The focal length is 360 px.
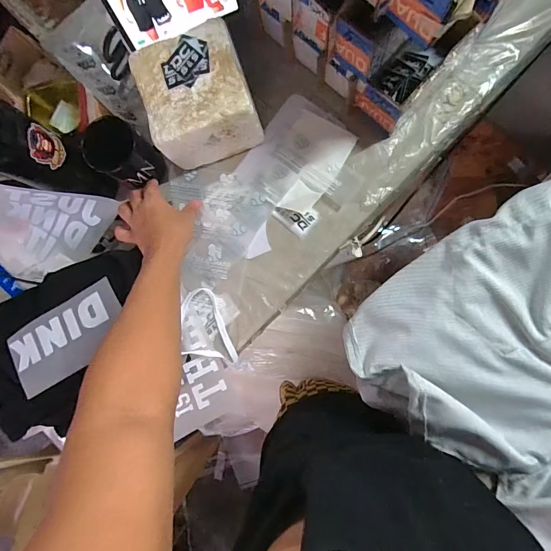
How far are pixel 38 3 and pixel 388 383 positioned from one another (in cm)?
90.5

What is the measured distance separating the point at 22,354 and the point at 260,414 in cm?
51.6

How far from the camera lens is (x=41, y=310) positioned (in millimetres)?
548

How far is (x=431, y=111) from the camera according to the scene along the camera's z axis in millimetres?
532

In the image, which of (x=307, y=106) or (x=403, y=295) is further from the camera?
(x=307, y=106)

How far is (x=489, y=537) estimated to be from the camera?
278 mm

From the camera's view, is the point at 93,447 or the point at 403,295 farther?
the point at 403,295

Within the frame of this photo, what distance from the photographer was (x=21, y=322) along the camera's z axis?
557mm

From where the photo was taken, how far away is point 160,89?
47.9 cm

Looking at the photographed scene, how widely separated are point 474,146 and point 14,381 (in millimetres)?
1428

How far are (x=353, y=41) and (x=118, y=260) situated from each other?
1.384 ft

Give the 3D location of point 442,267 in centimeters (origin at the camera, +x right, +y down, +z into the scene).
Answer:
(18.9, -0.9, 41.0)

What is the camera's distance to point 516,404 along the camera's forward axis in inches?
14.75

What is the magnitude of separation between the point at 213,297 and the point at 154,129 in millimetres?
249

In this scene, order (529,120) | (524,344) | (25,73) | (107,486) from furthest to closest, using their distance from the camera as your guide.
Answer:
(529,120)
(25,73)
(524,344)
(107,486)

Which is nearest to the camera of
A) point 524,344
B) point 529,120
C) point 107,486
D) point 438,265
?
point 107,486

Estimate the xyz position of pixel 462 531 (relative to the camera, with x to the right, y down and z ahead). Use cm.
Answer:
(13.6, 18.6, 26.4)

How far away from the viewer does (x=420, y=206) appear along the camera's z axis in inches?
48.56

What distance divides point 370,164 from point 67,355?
524 millimetres

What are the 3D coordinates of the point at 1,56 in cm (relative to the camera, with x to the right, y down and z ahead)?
(-43.7, -35.0, 58.2)

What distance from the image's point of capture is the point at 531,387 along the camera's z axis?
1.206ft

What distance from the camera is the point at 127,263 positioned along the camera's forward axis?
20.61 inches

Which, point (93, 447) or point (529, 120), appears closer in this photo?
point (93, 447)
